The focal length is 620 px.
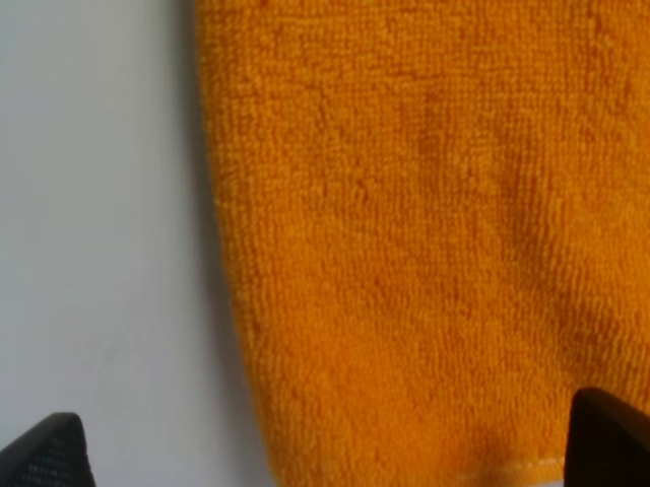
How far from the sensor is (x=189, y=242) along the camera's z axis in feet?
0.433

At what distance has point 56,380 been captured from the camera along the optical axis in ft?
0.463

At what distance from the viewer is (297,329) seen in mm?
130

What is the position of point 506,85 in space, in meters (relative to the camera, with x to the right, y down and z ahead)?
(0.035, -0.031, 0.121)

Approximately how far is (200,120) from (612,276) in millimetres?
93

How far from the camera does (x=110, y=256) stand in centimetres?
13.2

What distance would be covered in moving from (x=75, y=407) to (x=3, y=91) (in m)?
0.071

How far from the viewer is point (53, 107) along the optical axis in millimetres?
122

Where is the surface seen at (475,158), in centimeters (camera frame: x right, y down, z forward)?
(3.0, -1.8, 12.6)

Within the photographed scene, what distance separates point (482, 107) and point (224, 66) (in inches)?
1.99

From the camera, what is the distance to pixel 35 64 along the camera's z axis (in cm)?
11.9

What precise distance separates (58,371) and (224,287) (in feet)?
0.140

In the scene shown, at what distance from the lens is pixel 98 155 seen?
0.125 m

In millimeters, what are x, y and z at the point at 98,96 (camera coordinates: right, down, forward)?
(-45, -29, 121)

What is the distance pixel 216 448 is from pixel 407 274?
63 mm

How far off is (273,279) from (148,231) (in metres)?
0.029

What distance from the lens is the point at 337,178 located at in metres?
0.125

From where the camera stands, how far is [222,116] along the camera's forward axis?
0.118 m
